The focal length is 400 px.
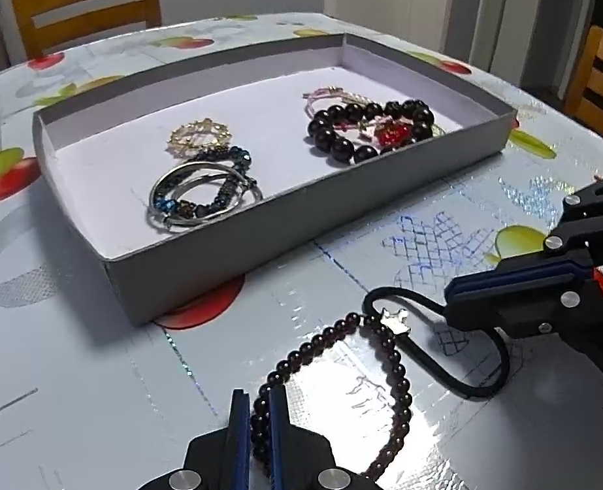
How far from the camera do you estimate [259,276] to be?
170 mm

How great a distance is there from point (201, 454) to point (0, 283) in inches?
5.80

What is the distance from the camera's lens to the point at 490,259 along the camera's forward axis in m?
0.19

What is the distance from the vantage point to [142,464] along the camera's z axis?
0.348 ft

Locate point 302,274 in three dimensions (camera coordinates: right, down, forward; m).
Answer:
(0.001, 0.012, 0.173)

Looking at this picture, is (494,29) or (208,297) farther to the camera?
(494,29)

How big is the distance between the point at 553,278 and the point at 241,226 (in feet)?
0.38

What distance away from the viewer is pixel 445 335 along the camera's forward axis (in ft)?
0.50

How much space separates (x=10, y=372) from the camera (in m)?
0.12

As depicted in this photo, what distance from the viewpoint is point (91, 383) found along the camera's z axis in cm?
12.5

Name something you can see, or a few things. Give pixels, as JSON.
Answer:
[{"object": "dark red bead bracelet", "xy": [346, 369]}]

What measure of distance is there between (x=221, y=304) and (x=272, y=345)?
0.03 meters

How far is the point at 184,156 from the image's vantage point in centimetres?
23.6

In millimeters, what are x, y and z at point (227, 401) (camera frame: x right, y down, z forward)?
(-25, 52, 127)

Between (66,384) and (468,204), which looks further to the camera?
(468,204)

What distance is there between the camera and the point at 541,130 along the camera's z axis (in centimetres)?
34.2

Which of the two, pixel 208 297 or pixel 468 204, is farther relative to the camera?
pixel 468 204

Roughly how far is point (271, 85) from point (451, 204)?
0.19 m
